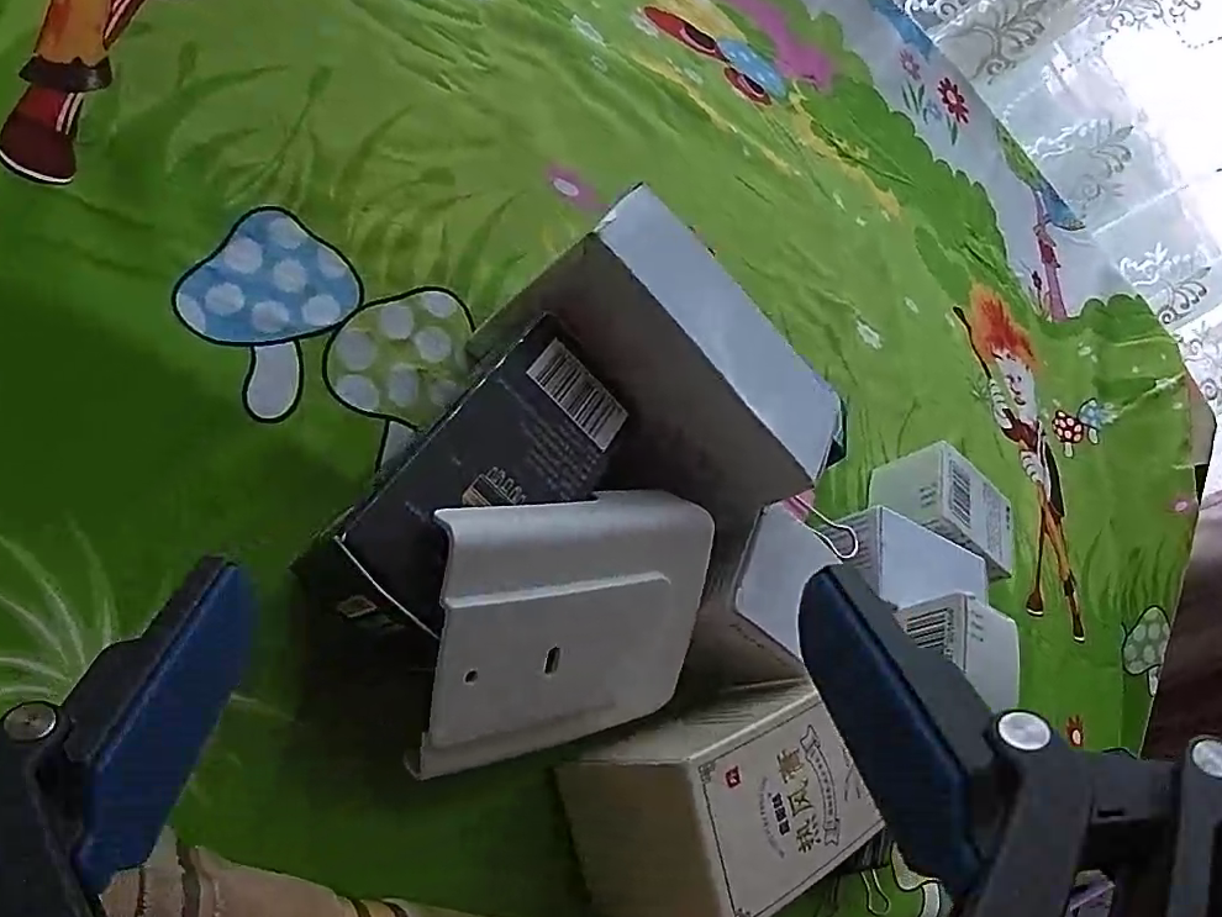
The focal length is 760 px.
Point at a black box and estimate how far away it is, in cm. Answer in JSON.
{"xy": [526, 436], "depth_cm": 17.4}
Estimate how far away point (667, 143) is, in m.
0.336
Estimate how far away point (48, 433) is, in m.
0.153
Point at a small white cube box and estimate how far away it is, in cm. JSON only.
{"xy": [931, 485], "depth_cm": 27.5}
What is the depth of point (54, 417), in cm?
15.5
